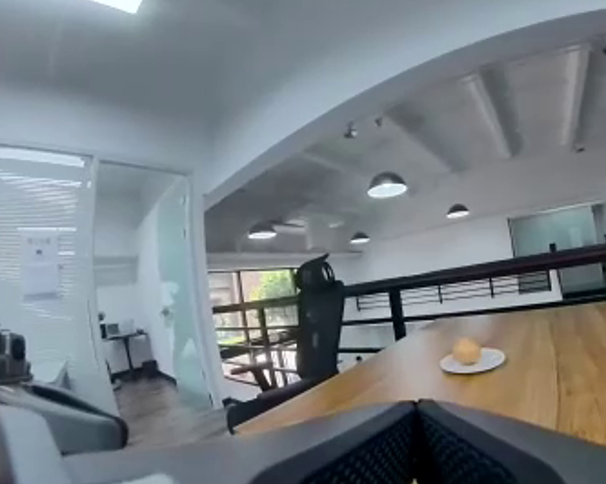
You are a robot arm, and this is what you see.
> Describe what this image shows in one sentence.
A tilted view of a bright office with a wooden table holding a round tan item on a white plate, a black chair and railing behind it, and a glass-walled room to the left.
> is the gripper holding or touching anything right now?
No, nothing visible
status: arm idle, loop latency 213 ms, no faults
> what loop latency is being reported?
213 ms
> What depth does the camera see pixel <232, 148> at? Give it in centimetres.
285 cm
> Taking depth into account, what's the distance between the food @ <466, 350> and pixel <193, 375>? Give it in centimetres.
310 cm
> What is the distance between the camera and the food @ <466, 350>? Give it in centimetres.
49 cm
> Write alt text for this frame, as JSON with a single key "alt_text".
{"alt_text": "Wrist-camera view of a wooden table with a small white plate in an office with dome pendant lights and a black railing"}
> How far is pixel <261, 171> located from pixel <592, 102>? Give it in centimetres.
492 cm
